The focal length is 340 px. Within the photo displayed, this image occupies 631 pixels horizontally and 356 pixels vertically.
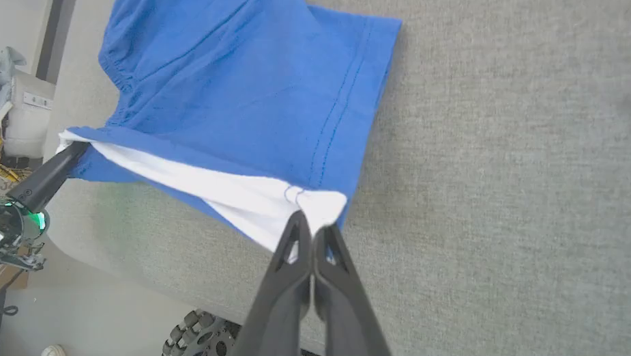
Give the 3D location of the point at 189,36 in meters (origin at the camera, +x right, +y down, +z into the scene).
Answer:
(-0.104, -0.118, 0.280)

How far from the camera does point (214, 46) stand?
26.0cm

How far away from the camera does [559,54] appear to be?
0.15 m

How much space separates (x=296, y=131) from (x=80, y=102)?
41.7 centimetres

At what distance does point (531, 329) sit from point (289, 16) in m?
0.21

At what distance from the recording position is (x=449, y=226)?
16.4 cm

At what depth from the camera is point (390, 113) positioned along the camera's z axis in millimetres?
186

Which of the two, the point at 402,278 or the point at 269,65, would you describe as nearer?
the point at 402,278

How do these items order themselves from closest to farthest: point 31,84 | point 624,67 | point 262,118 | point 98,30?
point 624,67
point 262,118
point 98,30
point 31,84

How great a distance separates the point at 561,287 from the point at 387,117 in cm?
11.0

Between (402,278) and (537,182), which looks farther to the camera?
(402,278)

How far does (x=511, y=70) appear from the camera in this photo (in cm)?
15.8

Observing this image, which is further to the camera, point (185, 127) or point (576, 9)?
point (185, 127)

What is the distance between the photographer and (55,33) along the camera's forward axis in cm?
174.7

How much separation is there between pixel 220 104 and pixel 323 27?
0.09 m

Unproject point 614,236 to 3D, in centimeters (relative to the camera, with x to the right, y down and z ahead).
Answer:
(11.4, 2.2, 13.0)

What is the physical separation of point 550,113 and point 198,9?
0.884 ft

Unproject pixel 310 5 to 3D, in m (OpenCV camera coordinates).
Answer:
(-0.003, -0.109, 0.217)

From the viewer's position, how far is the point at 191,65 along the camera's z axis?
271mm

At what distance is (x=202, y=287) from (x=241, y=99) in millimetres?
148

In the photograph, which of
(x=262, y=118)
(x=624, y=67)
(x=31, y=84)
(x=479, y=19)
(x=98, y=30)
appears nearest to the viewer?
(x=624, y=67)

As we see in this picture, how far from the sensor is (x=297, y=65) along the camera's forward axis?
199mm

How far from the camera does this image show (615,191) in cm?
13.2
